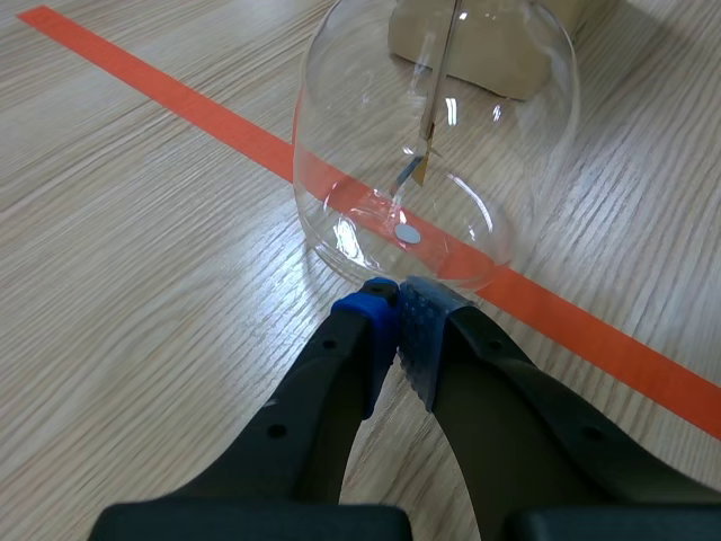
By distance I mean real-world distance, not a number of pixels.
Q1. Now find how far the point at 169,211 is from the point at 156,390. Tell me briefly.
A1. About 8.1 centimeters, straight-line.

Q2. Find the depth of the point at 156,390. Tell me briefly.
A2. Approximately 15.1 centimeters.

Q3. Is the gap between the camera and the point at 169,211 smaller than 40 centimeters? True or false?
A3. True

Q4. In three-dimensional space, how far apart are the point at 229,423 and the point at 622,268? Tell me briefly.
A4. roughly 16.9 centimeters

Q5. Depth-wise, the point at 229,423 or the point at 622,268: which comes first? Tell me briefly.
A5. The point at 229,423 is nearer the lens.

Q6. Estimate depth: the point at 181,132. Tell me briefly.
A6. Close to 22.2 centimeters.

Q7. Estimate how far from the lens the point at 561,163 is. Tell me briefly.
A7. Its depth is about 22.3 centimeters.

